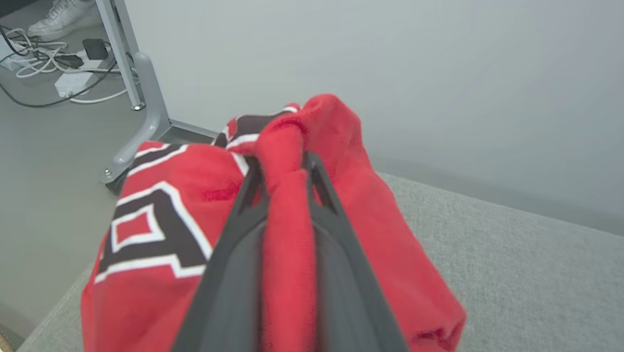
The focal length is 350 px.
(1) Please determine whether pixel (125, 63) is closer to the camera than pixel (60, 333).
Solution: No.
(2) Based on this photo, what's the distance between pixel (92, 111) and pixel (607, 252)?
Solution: 41.3 in.
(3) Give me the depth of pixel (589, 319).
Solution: 8.6 in.
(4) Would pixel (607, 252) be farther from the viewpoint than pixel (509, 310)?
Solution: Yes.
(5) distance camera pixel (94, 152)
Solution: 31.3 in.
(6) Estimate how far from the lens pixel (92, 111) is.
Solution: 35.1 in.
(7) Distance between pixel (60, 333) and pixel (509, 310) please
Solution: 11.0 in.
